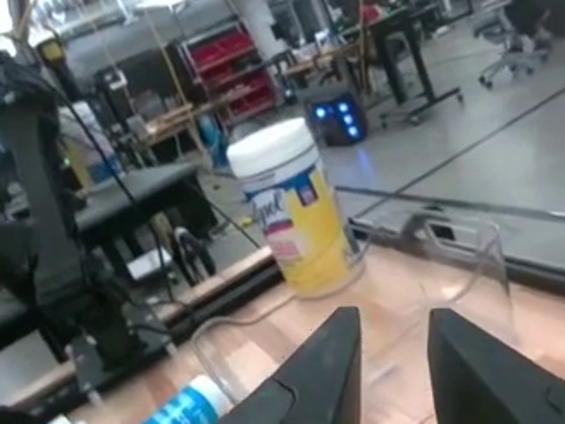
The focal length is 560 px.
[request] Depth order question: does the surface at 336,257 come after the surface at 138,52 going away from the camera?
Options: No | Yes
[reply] No
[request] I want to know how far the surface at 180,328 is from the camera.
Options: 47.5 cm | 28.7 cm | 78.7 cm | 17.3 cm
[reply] 78.7 cm
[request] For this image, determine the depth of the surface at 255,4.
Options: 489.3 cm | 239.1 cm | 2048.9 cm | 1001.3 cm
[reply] 489.3 cm
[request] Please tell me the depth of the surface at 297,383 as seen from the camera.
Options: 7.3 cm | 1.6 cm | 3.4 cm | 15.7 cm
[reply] 7.3 cm
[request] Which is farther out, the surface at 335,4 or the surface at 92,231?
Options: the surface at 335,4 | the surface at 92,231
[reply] the surface at 335,4
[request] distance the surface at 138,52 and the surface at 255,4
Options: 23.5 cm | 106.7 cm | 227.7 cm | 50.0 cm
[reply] 106.7 cm
